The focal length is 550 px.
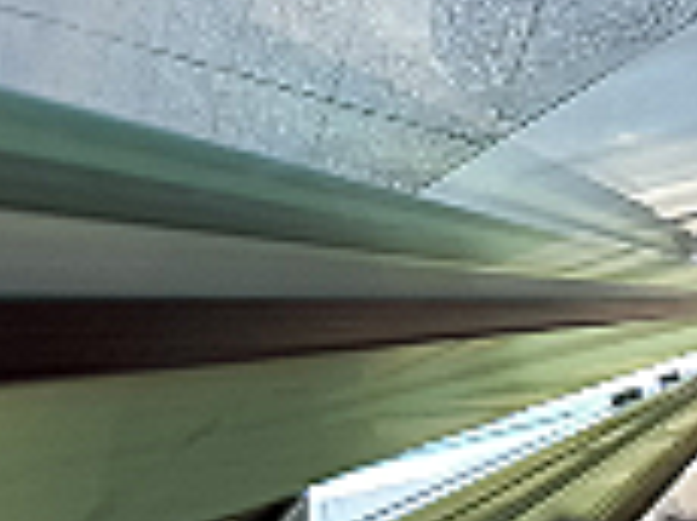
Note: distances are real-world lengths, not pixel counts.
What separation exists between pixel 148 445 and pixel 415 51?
108.2 centimetres

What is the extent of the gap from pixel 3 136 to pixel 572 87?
0.972m

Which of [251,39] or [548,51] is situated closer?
[548,51]

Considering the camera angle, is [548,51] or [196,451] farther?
[548,51]

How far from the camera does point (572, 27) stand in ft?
3.025

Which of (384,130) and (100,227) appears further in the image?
(384,130)

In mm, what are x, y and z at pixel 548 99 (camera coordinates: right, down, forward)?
(368, -297, 975)

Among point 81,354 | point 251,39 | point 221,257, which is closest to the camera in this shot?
point 81,354

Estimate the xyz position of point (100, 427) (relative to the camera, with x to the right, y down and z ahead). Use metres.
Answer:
(-0.057, 0.039, 0.133)

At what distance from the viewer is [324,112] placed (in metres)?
1.270

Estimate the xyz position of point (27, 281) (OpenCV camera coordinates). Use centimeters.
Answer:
(-6.8, 0.5, 12.4)

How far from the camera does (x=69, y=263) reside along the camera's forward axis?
13.4 cm

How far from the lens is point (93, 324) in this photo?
0.420 ft

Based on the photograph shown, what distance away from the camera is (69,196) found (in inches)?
6.28

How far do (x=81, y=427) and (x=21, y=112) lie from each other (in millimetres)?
91

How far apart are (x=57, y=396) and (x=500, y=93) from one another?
102.3cm

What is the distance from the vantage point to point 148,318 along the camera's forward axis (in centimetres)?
13.6

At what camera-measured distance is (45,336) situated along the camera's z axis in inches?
4.80

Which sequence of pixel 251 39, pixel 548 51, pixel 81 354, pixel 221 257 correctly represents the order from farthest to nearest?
1. pixel 251 39
2. pixel 548 51
3. pixel 221 257
4. pixel 81 354

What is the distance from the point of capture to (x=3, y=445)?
0.402 feet

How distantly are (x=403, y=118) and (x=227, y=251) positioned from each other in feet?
3.424

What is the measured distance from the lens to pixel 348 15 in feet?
3.839

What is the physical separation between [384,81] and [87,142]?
1.049 m
